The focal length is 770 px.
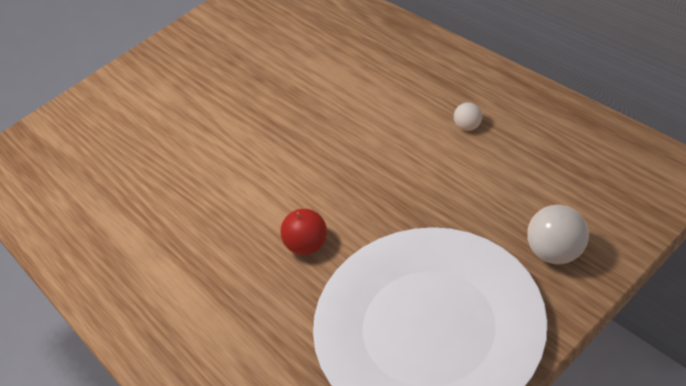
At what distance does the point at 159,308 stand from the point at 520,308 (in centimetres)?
45.0

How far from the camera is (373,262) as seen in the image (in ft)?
3.14

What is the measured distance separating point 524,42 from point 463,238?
18.67 inches

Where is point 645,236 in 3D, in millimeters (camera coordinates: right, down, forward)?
(367, 53, 934)

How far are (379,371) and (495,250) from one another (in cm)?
20.7

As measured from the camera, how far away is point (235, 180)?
1107 millimetres

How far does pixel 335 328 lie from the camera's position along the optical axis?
90.4cm

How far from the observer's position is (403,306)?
919mm

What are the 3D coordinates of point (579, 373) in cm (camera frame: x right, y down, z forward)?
(47.5, 36.2, 154.0)

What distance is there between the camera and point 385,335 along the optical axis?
0.90m

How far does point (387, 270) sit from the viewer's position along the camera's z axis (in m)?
0.95

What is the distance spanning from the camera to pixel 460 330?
886 mm

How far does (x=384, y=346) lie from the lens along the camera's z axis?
88.8 centimetres

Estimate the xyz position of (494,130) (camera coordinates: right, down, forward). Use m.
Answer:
(0.215, -0.088, 1.089)

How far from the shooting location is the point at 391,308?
3.016ft

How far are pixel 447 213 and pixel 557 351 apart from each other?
9.28 inches

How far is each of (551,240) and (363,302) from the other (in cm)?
23.3
